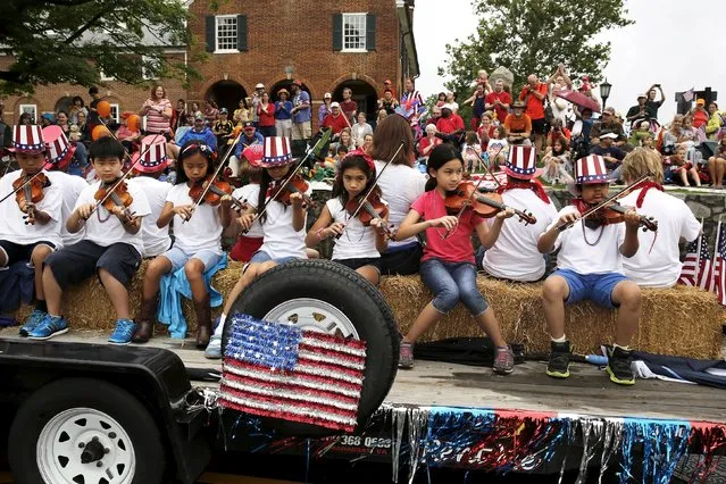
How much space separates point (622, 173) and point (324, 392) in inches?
117

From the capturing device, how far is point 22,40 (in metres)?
14.2

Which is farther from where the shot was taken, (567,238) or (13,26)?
(13,26)

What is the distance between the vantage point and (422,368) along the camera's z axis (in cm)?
374

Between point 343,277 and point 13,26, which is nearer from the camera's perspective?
point 343,277

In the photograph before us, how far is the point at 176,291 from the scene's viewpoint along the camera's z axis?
4.50 m

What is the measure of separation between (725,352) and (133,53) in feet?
52.3

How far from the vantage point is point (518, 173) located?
4.52 metres

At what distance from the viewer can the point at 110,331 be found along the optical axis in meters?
4.55

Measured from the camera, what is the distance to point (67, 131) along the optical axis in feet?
44.1

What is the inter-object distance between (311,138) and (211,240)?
10.3 metres

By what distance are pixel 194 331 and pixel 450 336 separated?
71.3 inches

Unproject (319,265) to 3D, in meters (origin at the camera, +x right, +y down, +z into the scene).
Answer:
(-0.19, 0.10, 2.82)

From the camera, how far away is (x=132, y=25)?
15961mm

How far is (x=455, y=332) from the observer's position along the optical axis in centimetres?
441

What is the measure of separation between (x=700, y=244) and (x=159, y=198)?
4595mm

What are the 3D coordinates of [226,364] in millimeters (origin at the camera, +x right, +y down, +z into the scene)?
(-604, 541, 2846)

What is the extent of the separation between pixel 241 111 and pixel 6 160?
5452 mm

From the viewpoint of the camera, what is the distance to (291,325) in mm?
2811

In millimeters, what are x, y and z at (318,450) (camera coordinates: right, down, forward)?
(-201, 945, 2912)

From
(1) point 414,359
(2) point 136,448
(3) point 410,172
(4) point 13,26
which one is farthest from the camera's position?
(4) point 13,26

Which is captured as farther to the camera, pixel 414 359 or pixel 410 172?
pixel 410 172

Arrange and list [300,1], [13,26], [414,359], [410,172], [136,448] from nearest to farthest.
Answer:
[136,448]
[414,359]
[410,172]
[13,26]
[300,1]
